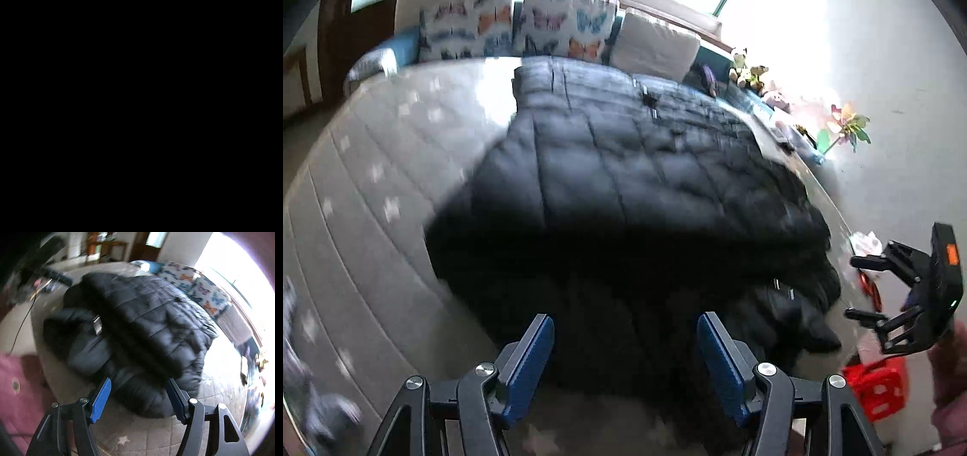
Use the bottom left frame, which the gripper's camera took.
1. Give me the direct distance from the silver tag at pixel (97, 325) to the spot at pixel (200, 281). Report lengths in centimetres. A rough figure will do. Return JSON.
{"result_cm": 158}
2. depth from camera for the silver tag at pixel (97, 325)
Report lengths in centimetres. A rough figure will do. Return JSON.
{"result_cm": 17}
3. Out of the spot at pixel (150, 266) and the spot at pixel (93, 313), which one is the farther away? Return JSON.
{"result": "spot at pixel (150, 266)"}
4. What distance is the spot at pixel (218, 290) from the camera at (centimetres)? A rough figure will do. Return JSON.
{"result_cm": 93}
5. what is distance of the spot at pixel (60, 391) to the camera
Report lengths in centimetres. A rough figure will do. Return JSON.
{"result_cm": 14}
